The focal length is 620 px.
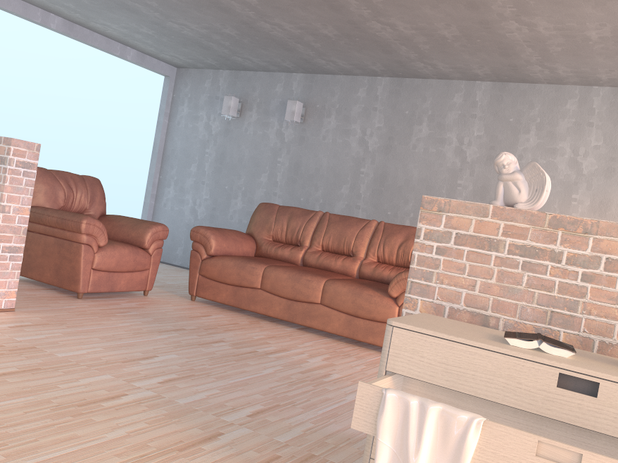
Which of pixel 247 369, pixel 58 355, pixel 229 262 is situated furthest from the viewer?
pixel 229 262

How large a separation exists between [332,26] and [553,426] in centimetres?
400

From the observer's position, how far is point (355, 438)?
8.73ft

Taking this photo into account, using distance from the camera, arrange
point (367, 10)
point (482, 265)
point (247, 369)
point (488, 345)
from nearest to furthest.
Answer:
point (488, 345) < point (482, 265) < point (247, 369) < point (367, 10)

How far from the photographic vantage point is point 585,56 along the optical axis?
481 centimetres

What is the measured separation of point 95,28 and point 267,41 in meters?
2.00

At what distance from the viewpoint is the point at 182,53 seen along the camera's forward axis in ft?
23.1

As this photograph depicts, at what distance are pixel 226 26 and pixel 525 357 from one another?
4666 millimetres

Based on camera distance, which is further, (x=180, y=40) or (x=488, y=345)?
(x=180, y=40)

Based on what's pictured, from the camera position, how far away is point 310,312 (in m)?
4.83

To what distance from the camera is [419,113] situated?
634 cm

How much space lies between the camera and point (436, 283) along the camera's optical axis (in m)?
2.41

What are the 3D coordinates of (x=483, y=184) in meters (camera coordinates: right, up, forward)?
(1.67, 0.45, 5.99)

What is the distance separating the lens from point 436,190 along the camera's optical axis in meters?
6.20

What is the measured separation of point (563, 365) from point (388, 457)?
21.9 inches

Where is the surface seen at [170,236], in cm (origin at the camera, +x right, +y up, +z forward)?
(-173, -7, 782)

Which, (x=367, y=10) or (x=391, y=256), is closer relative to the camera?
(x=367, y=10)

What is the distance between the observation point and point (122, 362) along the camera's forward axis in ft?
10.5

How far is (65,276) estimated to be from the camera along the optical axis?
4.66 metres

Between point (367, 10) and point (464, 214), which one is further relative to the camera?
point (367, 10)

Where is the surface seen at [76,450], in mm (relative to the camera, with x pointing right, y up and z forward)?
(-772, -728, 2072)

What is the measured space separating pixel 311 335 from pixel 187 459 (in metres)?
2.67

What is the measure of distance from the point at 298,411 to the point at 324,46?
3845mm
